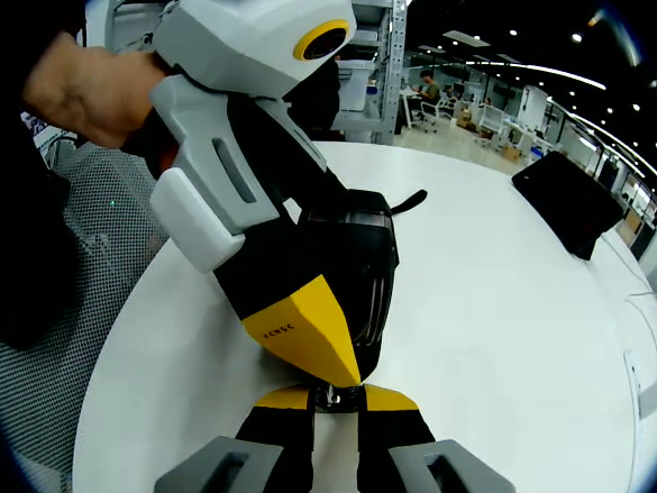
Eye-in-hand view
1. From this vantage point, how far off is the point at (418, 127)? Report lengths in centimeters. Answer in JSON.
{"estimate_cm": 332.7}
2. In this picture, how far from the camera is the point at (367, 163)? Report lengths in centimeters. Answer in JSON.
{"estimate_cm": 37.2}
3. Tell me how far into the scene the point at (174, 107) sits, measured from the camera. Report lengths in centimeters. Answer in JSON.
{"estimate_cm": 5.7}
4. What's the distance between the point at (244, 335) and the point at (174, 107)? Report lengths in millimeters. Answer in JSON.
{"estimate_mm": 144}
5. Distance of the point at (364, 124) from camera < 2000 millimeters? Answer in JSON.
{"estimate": true}
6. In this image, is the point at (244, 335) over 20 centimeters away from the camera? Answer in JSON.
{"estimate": false}
